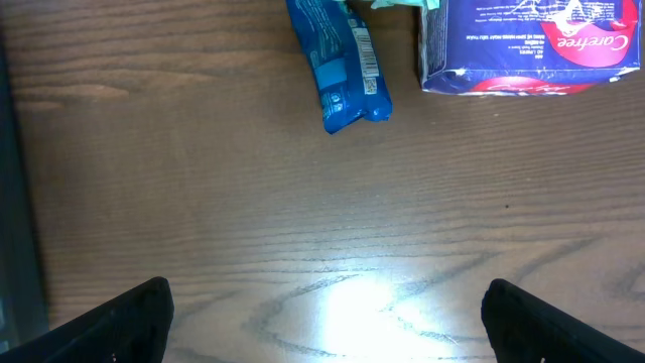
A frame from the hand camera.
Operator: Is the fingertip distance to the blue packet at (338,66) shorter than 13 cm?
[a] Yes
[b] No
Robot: b
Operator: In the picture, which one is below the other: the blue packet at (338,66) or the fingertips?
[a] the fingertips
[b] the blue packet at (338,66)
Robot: a
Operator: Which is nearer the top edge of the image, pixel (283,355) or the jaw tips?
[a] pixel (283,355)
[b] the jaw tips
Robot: b
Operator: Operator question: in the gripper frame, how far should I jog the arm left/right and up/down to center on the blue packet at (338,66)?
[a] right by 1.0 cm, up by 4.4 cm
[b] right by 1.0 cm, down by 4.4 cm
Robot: a
